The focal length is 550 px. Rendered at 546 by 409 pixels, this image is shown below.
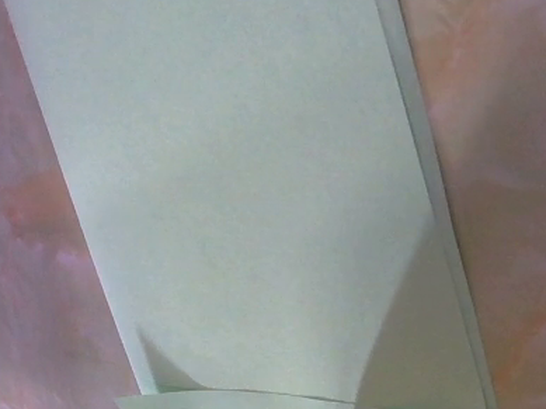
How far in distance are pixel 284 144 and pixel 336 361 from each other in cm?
3.6

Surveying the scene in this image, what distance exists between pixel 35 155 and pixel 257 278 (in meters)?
0.089

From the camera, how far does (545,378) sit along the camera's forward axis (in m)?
0.060

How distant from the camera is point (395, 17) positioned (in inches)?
2.56

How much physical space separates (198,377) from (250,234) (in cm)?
4.4

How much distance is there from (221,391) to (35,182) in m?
0.085

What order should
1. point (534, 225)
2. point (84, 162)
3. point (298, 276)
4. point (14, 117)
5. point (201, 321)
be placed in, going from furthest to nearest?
point (14, 117), point (84, 162), point (201, 321), point (298, 276), point (534, 225)

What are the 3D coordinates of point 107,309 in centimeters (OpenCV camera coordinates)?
(-4.4, 2.8, 14.9)

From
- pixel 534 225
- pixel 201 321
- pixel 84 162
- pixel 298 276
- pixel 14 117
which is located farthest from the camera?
pixel 14 117

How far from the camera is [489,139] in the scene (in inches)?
2.34

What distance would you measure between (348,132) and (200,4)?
35mm

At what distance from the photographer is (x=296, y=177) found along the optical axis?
0.083 meters

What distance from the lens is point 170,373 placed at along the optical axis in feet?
0.429

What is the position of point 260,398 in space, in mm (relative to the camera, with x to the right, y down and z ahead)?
(-2, 38, 104)

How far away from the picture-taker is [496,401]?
0.216 feet

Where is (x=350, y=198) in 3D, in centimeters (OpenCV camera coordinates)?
(1.1, -0.1, 7.7)

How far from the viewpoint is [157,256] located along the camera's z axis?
121 millimetres

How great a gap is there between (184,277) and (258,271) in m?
0.025

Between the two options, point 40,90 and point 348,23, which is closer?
point 348,23

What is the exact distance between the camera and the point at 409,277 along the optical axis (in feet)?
0.236

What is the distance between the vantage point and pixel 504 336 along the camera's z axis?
2.49 inches

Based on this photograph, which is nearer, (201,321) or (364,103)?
(364,103)

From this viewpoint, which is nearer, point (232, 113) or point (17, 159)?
point (232, 113)
